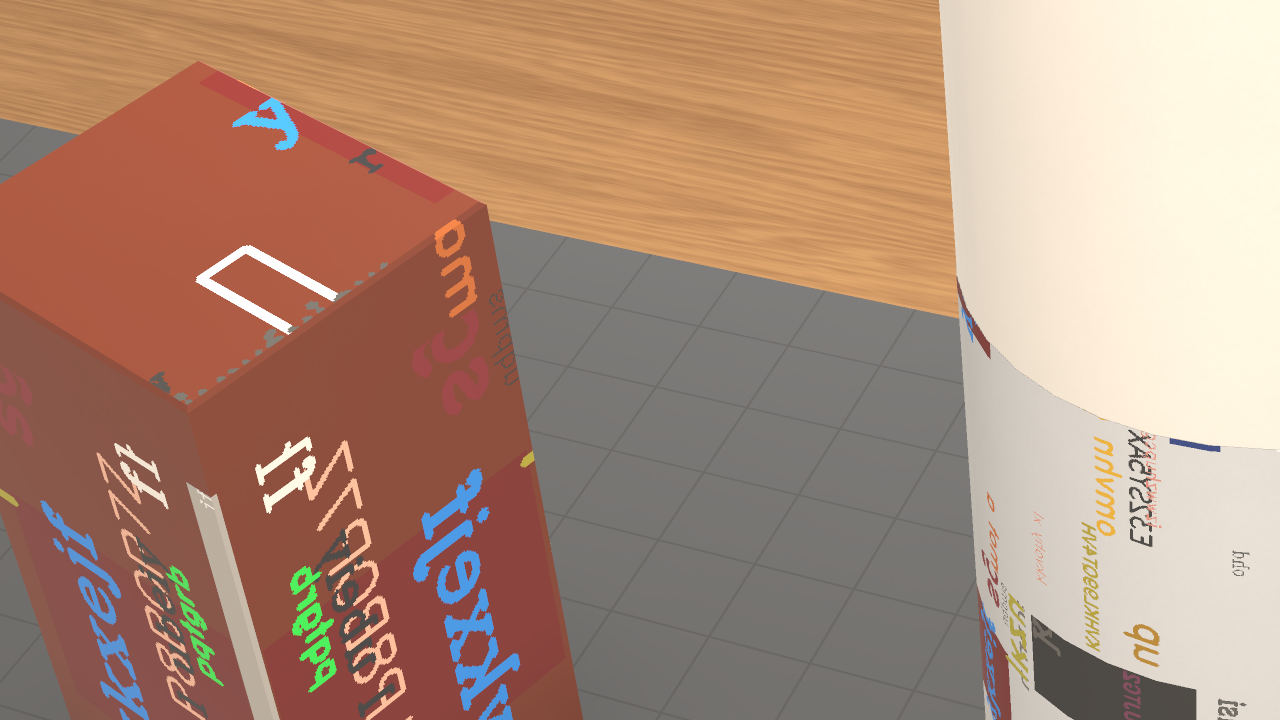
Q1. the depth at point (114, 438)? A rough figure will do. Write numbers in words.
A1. forty-nine centimetres

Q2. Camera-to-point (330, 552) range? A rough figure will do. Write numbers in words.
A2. fifty centimetres

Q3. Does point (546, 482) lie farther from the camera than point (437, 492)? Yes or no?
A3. yes

